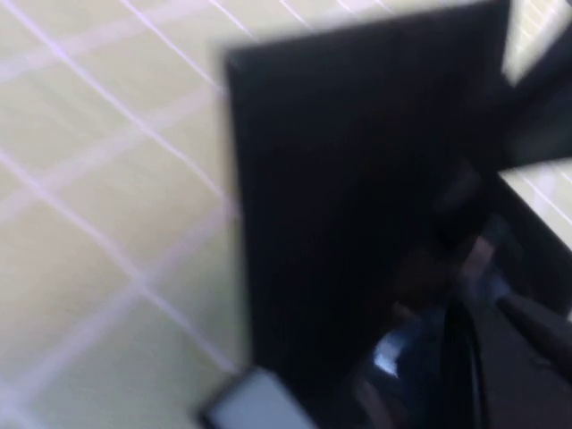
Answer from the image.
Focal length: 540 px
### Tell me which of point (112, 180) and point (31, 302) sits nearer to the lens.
point (31, 302)

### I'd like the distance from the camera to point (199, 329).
roughly 15.8 centimeters

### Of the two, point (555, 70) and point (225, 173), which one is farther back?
point (225, 173)

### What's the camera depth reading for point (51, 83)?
roughly 18.2 centimeters

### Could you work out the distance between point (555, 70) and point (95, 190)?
roughly 14.1 centimeters

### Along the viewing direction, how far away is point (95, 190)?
roughly 16.6 centimeters

